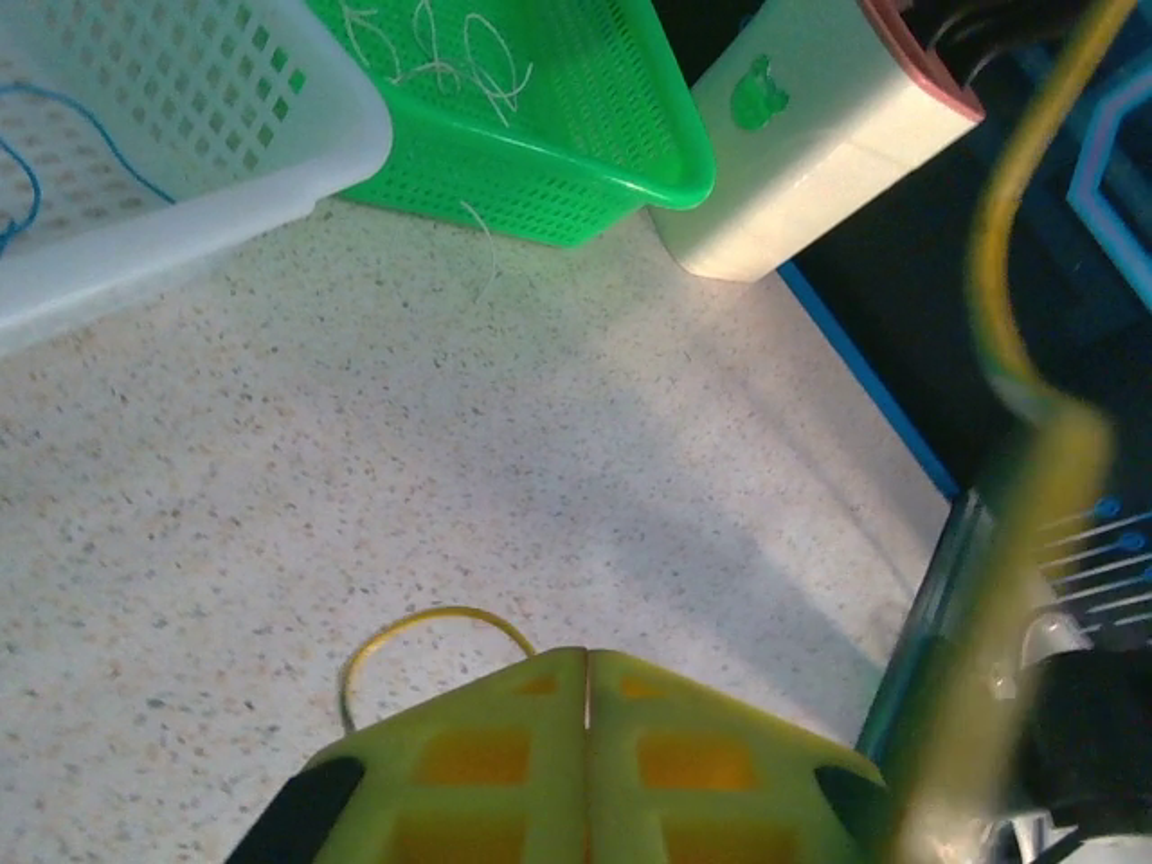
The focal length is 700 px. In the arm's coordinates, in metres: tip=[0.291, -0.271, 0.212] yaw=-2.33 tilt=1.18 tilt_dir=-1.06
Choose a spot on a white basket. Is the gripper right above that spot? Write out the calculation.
White basket: pixel (229, 99)
Going straight down, the gripper lands at: (235, 818)
Gap right in the picture: about -0.086 m
Gap up in the picture: about 0.243 m
Picture right, in the arm's axes = (cos(yaw), sin(yaw)) = (cos(-2.33), sin(-2.33)) = (-0.688, -0.725)
Picture up, in the arm's axes = (-sin(yaw), cos(yaw)) = (0.725, -0.688)
Move = gap right * picture right + gap up * picture up = -0.086 * (-0.688, -0.725) + 0.243 * (0.725, -0.688) = (0.235, -0.105) m
Target = tip + move = (0.291, -0.271) + (0.235, -0.105) = (0.526, -0.376) m
Length of the move = sqrt(0.235^2 + (-0.105)^2) = 0.257 m
Lined up (within 0.02 m)? 0.257 >= 0.02, so no
